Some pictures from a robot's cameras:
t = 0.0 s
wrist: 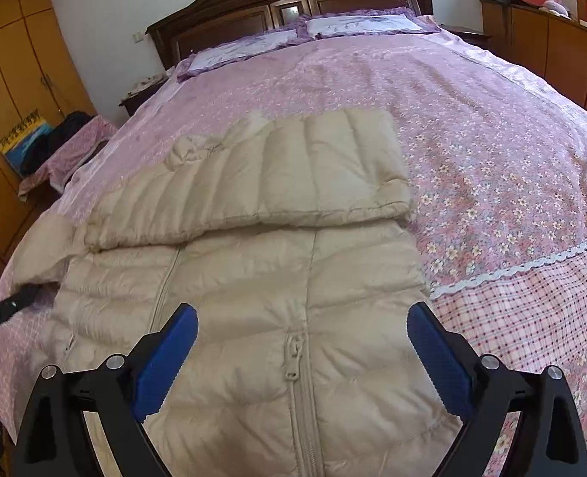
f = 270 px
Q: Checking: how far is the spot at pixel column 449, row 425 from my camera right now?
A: 9.5 centimeters.
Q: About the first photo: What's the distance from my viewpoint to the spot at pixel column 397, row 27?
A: 100.7 centimeters.
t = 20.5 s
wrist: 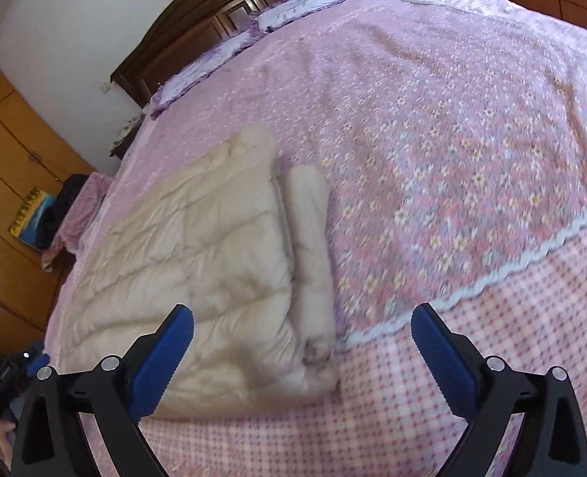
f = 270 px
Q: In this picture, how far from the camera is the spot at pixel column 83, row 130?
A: 167.4 centimeters.
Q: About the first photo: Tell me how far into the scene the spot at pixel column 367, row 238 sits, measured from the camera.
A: 18.9 centimeters.
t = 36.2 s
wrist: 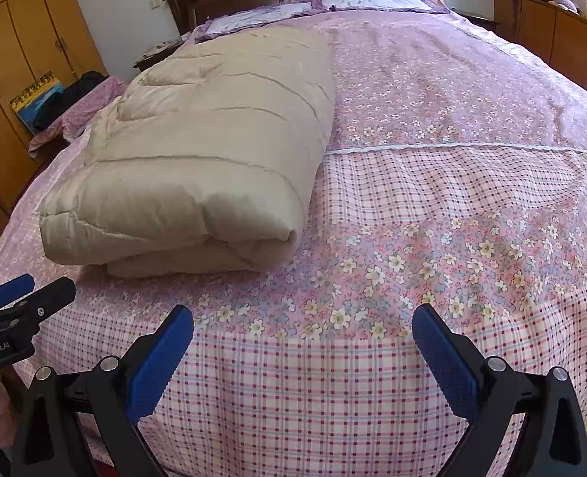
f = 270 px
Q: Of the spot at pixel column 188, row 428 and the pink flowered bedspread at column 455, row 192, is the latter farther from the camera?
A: Yes.
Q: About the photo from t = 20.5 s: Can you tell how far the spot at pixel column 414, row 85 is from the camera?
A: 25.2 centimeters.
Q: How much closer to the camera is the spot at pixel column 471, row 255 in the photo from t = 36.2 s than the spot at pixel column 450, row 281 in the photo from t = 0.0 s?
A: 2.3 centimeters.
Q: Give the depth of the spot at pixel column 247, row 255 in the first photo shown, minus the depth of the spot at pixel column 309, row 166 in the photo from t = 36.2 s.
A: 3.4 centimeters.
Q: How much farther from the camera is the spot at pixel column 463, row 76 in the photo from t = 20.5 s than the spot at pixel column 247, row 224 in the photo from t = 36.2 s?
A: 9.6 centimeters.
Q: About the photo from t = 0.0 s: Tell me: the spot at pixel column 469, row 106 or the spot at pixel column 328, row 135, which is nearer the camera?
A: The spot at pixel column 328, row 135.
